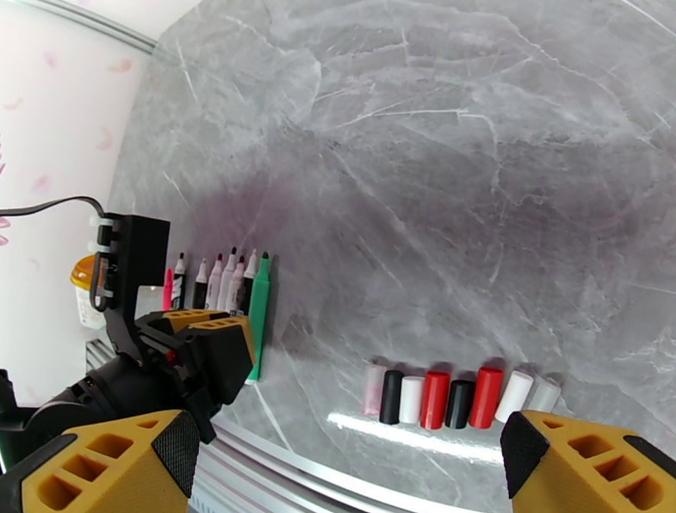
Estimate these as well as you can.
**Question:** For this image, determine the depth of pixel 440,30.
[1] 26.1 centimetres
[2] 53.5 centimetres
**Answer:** 1

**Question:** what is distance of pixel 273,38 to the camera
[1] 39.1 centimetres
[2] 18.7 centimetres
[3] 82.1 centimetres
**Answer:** 1

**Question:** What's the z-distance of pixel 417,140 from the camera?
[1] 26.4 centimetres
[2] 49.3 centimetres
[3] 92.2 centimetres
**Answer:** 1

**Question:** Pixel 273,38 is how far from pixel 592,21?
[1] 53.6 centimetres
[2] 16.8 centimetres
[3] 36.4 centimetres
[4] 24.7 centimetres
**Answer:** 3

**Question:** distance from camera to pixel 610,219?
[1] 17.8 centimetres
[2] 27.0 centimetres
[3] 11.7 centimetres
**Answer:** 1

